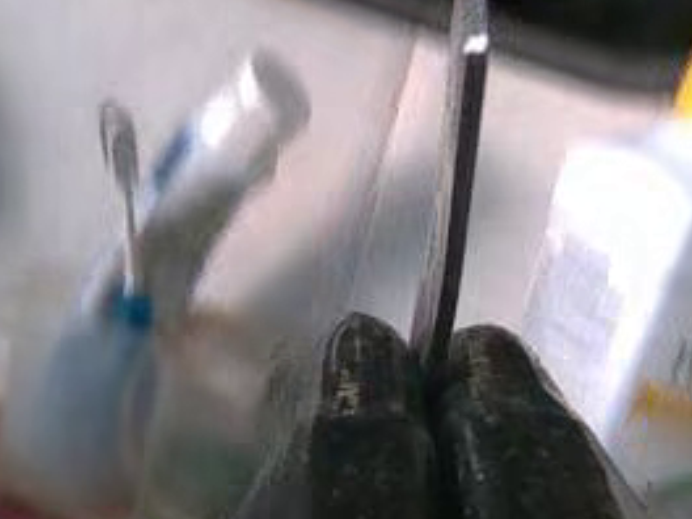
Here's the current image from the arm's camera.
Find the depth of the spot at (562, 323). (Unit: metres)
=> approx. 0.341 metres
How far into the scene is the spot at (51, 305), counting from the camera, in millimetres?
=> approx. 397 millimetres
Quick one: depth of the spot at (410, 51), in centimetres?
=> approx. 40.8 centimetres
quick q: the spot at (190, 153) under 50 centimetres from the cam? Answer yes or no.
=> yes
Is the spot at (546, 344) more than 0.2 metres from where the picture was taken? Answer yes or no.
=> yes
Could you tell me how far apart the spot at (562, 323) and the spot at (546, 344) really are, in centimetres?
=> approx. 1.1 centimetres
